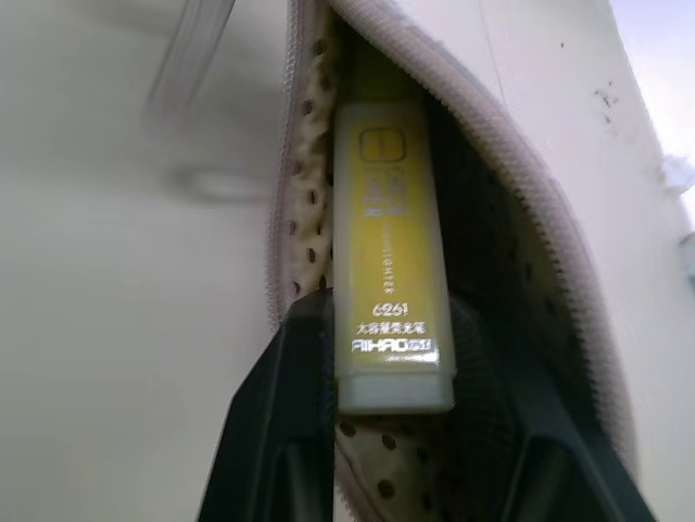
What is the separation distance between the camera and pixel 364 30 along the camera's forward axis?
0.251 feet

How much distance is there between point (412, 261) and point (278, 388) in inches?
1.44

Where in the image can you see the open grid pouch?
[543, 218]

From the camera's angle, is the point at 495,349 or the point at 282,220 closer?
the point at 495,349

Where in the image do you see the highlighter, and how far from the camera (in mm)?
[392, 250], 86 mm

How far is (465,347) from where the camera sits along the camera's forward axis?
7.6cm

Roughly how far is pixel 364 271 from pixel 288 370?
0.03 meters

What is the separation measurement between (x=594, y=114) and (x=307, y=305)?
46.0 centimetres

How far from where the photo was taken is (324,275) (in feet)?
0.33

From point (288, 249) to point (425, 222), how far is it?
32 millimetres

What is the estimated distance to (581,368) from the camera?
69 millimetres

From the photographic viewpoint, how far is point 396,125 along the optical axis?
0.10 meters

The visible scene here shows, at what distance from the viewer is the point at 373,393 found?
7.6 cm

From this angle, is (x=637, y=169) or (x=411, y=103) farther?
(x=637, y=169)

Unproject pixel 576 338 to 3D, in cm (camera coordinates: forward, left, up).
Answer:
(7.0, -3.8, -1.3)

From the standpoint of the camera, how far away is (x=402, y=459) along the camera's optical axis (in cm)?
8.4

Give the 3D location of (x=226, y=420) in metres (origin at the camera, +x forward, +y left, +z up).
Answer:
(0.062, 0.017, -0.023)

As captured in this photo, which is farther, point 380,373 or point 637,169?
point 637,169

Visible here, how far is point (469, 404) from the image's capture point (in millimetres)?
72
